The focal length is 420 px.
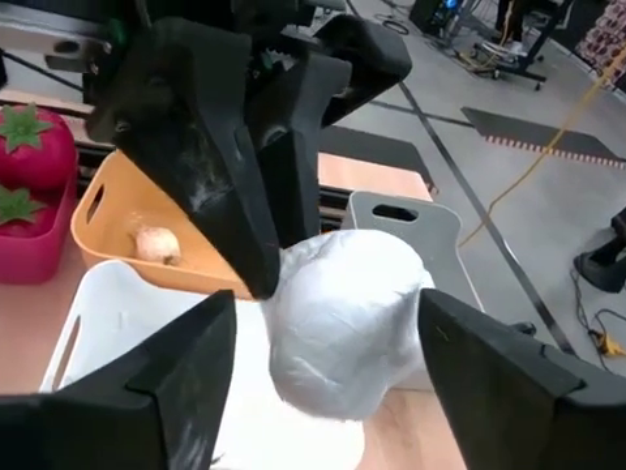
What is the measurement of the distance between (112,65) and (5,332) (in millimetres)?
296

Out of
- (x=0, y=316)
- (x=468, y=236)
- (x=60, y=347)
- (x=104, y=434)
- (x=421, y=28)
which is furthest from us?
(x=421, y=28)

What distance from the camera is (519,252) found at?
7.494ft

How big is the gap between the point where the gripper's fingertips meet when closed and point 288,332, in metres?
0.014

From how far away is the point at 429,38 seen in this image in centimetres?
472.9

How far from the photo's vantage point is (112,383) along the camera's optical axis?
0.194 feet

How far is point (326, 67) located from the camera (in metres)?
0.150

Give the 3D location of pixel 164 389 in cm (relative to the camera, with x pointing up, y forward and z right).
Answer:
(-2.2, 5.9, -2.1)

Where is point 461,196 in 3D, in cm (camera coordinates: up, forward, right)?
(22.5, 252.3, 85.9)

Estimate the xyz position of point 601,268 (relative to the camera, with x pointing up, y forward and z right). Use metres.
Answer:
(-0.176, 2.319, 1.530)

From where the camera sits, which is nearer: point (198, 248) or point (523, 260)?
point (198, 248)

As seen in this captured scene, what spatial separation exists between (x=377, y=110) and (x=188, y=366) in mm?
3127

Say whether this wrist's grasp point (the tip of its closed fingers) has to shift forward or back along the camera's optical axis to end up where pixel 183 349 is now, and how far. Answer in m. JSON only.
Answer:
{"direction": "back", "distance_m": 0.039}

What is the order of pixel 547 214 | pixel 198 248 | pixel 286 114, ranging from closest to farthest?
pixel 286 114, pixel 198 248, pixel 547 214

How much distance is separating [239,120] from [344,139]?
8.277 ft

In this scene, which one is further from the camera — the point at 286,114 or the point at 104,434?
the point at 286,114

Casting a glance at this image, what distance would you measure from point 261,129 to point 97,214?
10.60 inches

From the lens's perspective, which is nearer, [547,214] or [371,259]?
[371,259]

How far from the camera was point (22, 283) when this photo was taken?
0.345 m

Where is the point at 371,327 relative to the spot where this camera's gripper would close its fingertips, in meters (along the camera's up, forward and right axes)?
(-0.004, 0.001, 0.011)

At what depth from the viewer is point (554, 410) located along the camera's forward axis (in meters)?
0.061

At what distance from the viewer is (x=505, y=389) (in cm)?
7.2

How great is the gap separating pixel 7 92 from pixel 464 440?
616 millimetres

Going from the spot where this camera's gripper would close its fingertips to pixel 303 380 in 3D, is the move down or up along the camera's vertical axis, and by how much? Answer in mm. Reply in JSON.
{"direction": "down", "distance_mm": 20}

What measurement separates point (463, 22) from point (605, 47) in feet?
7.666

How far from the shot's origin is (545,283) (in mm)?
2151

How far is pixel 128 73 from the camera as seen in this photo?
0.117 m
